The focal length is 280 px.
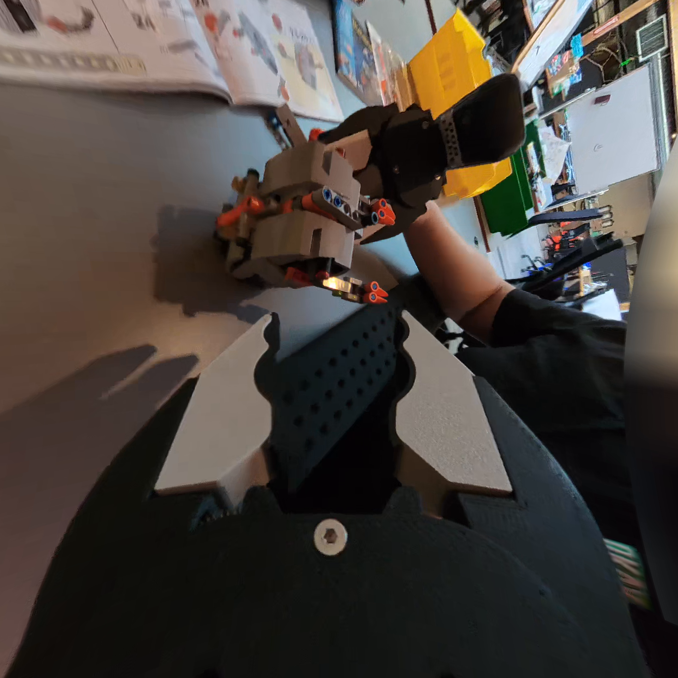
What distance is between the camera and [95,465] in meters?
0.164

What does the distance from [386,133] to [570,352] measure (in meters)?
0.292

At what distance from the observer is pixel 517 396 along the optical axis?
0.976 feet

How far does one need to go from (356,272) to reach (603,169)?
4.064m

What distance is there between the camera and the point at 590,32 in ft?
15.856

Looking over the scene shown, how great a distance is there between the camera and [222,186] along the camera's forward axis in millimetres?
243

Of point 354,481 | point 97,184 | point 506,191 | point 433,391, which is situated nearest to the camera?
point 433,391

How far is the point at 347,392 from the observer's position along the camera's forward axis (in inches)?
11.62

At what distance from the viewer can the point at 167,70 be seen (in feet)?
0.665

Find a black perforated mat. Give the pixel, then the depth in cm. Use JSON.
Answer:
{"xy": [330, 388], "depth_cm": 27.8}

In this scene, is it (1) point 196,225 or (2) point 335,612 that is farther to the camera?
(1) point 196,225

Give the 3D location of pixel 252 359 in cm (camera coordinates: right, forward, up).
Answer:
(-3.0, 10.0, -0.7)

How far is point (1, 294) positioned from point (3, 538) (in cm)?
12.0

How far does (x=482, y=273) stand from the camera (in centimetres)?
41.9

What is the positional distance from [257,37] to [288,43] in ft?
0.191

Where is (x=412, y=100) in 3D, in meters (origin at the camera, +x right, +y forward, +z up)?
(0.147, 0.564, 0.472)

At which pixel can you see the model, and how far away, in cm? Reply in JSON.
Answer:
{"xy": [301, 227], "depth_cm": 15.6}

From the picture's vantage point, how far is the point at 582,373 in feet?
0.940

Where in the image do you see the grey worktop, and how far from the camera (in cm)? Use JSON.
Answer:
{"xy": [91, 190], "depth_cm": 17.7}

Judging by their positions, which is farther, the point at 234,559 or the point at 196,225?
the point at 196,225
